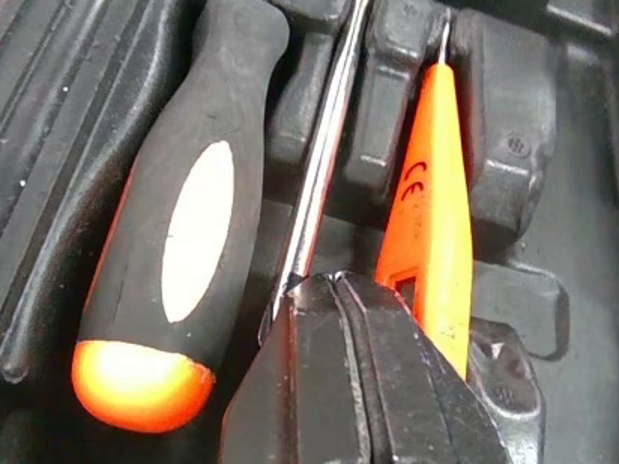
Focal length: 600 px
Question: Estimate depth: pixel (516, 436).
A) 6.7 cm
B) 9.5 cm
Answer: B

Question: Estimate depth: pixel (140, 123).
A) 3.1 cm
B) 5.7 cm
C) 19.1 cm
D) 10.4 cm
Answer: D

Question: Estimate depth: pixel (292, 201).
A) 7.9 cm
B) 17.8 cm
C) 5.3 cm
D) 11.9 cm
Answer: D

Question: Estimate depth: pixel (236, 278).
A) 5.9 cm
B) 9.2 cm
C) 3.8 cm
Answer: B

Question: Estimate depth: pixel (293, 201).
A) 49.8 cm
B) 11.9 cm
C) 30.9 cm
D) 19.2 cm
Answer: B

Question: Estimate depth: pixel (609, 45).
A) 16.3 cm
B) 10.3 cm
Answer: A

